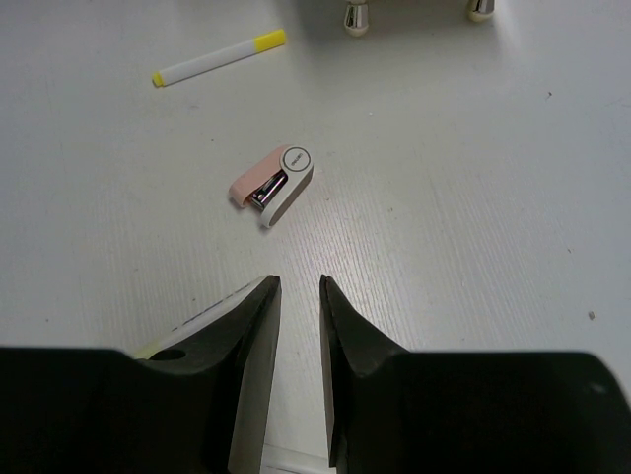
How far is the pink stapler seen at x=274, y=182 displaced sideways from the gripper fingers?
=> left 26 millimetres
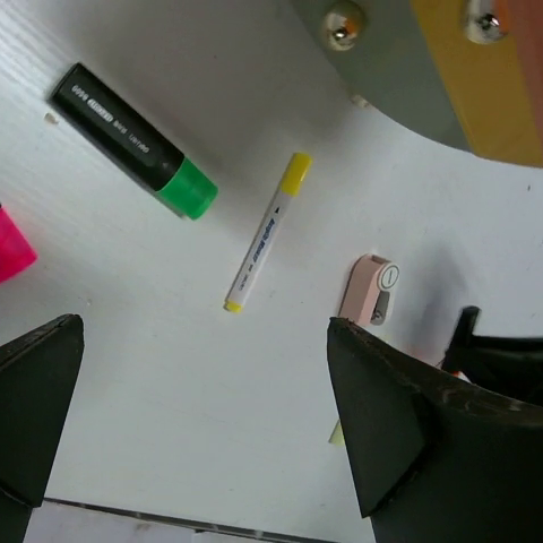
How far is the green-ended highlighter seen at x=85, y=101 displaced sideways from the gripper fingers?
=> left 62 millimetres
